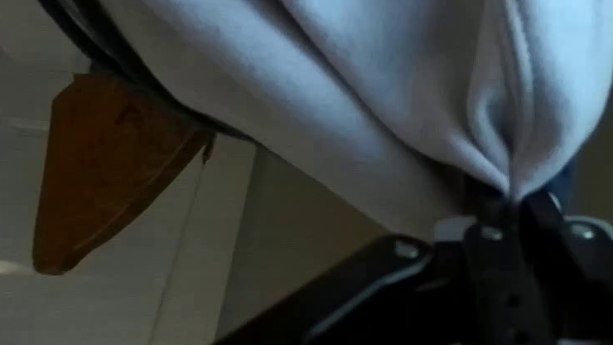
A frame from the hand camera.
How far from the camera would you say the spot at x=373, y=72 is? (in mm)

The spot at x=373, y=72 sits about 166 mm away.

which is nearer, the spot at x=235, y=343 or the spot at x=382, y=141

It's the spot at x=235, y=343.

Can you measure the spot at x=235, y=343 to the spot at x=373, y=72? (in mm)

They're about 91 mm apart.

